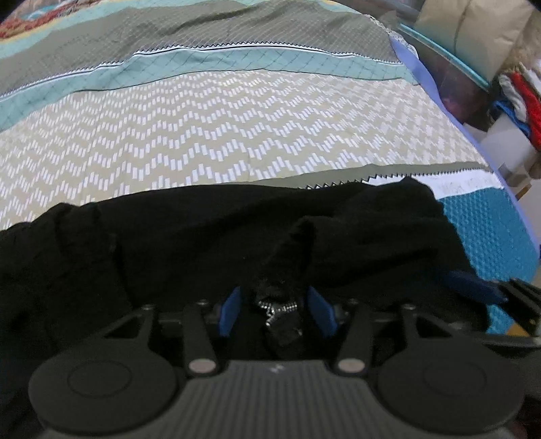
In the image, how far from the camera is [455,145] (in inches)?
14.45

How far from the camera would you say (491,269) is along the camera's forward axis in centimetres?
22.3

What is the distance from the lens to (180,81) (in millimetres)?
321

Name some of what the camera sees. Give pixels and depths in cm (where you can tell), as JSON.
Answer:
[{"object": "patterned bedspread", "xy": [236, 142], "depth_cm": 25.5}, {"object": "metal zipper", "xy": [277, 309]}]

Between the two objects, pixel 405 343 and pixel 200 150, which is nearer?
pixel 405 343

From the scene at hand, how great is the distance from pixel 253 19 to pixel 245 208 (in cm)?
49.3

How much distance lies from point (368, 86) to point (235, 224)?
44.8 centimetres

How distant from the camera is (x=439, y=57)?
472mm

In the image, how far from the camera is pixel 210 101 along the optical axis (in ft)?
0.964

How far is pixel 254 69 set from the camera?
0.376 m

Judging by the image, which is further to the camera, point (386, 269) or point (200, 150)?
point (200, 150)

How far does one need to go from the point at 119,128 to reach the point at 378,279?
0.323m

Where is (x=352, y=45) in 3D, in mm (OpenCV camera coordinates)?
(181, -447, 458)

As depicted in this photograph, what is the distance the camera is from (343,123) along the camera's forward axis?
0.318 meters

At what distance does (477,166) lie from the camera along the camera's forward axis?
35.1cm

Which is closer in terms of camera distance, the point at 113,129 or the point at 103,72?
the point at 113,129

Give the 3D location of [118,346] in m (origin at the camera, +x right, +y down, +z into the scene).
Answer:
(-0.049, 0.035, 0.061)

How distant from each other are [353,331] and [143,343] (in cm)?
6.8
